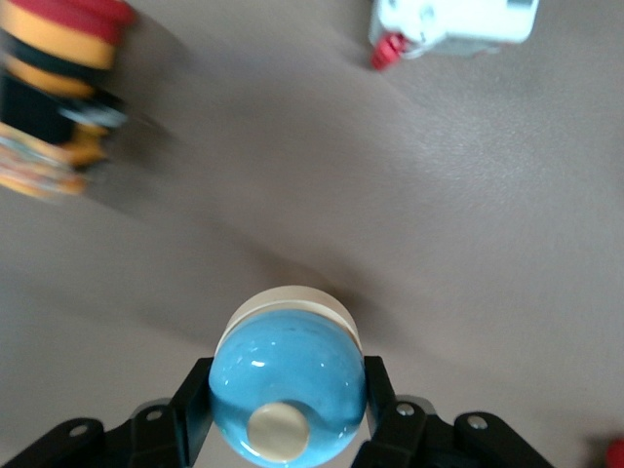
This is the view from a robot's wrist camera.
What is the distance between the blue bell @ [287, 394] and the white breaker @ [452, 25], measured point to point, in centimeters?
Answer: Looks like 12.3 cm.
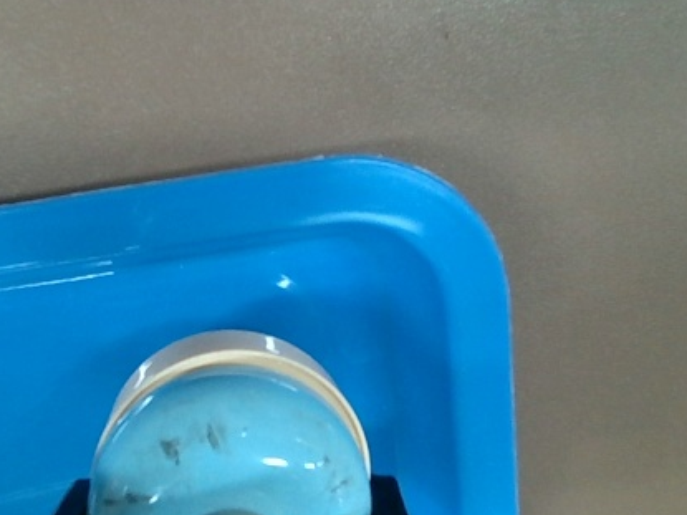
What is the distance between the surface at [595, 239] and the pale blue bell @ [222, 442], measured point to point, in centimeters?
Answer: Looks like 11.9 cm.
